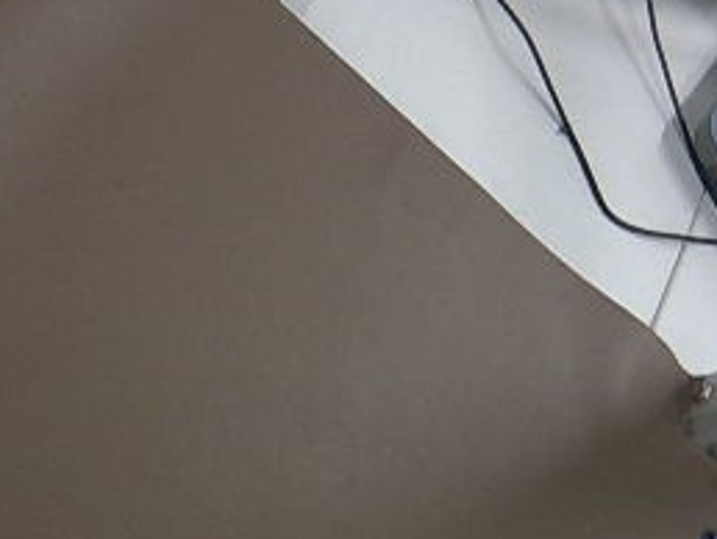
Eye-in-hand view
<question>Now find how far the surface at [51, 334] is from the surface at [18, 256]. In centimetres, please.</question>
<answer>2.7 cm.</answer>
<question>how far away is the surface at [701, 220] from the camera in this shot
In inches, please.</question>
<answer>30.5 in.</answer>
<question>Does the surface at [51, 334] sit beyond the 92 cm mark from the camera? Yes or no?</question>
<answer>No.</answer>
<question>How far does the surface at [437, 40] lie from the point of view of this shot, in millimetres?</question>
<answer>699 mm.</answer>
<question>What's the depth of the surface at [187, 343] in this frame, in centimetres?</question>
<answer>42.7 cm.</answer>
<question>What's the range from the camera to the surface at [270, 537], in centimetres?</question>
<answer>42.0 cm.</answer>
